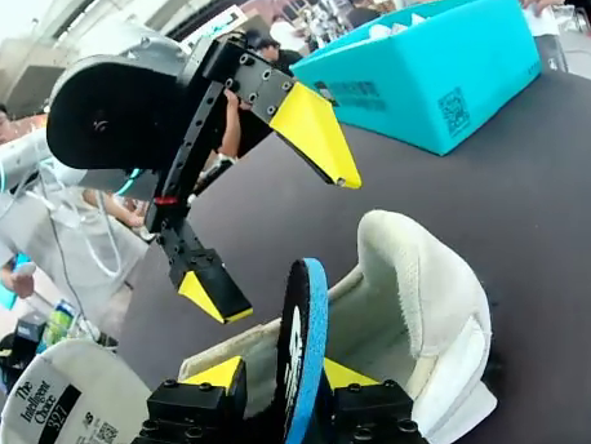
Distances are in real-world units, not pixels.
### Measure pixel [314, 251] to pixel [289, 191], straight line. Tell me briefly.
I get 16.0 cm.

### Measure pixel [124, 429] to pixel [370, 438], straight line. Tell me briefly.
I get 11.0 cm.

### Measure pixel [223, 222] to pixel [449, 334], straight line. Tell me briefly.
I get 48.1 cm.

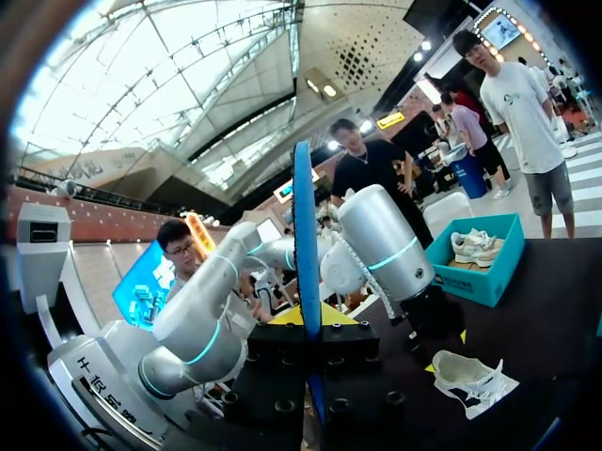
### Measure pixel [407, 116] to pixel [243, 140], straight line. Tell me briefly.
I get 516.8 cm.

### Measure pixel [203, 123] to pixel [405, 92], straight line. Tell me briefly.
I get 586.3 cm.

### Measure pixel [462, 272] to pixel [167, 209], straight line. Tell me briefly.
I get 630.4 cm.

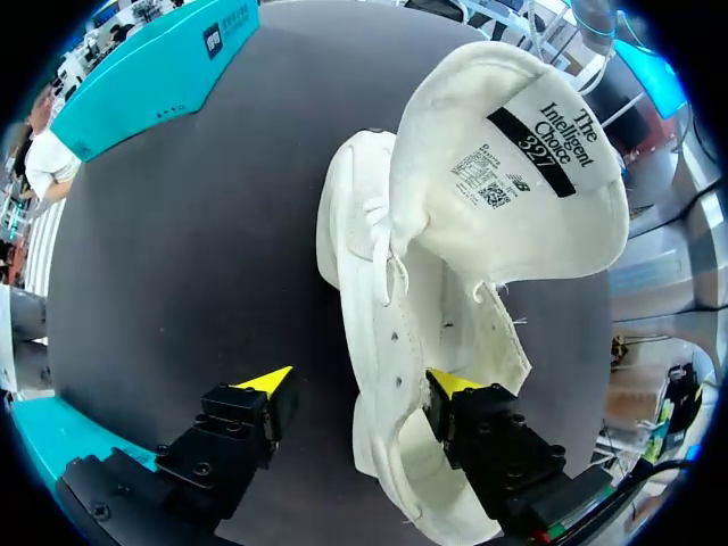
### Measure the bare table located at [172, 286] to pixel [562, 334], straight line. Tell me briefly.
I get 42.6 cm.

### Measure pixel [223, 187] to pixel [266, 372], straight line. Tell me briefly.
I get 17.2 cm.

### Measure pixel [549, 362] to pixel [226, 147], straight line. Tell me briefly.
I get 43.5 cm.

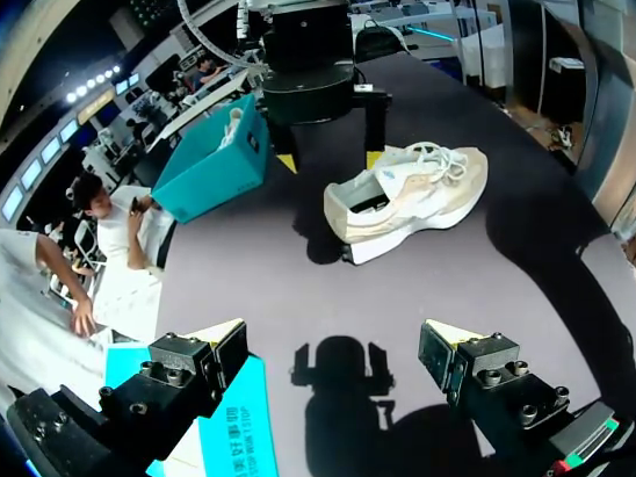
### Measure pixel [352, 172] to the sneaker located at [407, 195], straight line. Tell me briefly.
I get 22.3 cm.

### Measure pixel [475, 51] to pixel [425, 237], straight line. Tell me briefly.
I get 201.1 cm.

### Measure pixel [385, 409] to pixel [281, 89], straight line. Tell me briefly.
I get 34.5 cm.

